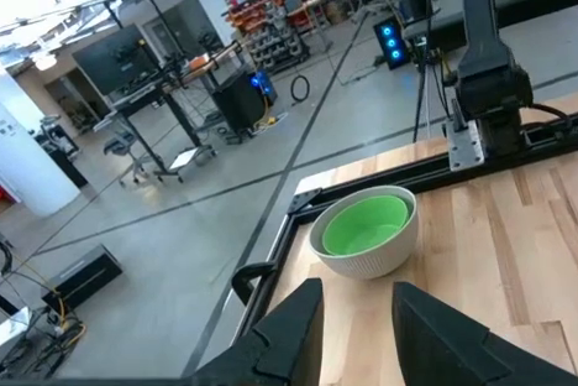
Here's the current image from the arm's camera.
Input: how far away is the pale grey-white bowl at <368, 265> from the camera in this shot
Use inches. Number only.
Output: 18.9
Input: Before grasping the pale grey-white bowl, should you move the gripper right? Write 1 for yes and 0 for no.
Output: 1
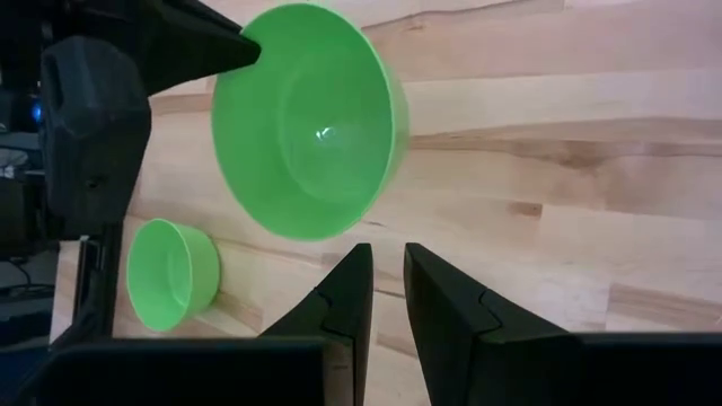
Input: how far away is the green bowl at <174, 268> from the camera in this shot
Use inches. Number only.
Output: 17.2
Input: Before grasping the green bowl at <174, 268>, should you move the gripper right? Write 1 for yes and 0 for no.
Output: 0
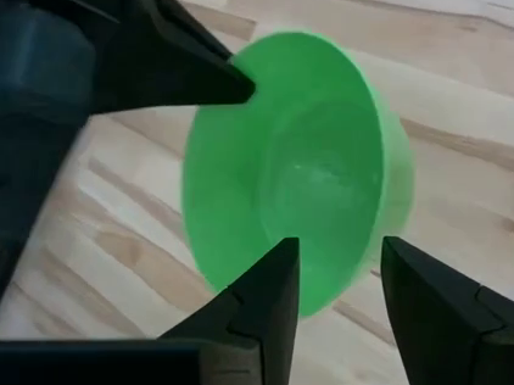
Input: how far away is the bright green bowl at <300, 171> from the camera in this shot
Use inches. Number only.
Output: 8.4
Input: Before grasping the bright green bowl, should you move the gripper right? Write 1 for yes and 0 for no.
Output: 0
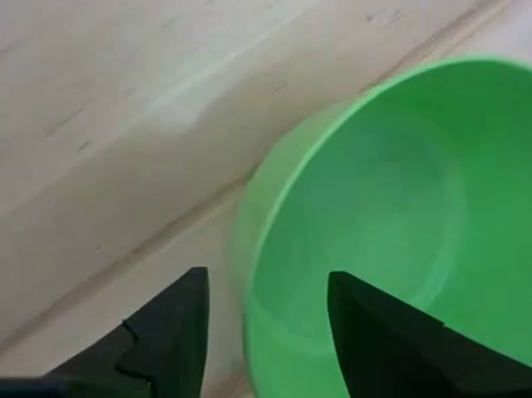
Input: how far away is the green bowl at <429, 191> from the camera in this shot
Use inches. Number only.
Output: 6.3
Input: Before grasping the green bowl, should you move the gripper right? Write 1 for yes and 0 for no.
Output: 1
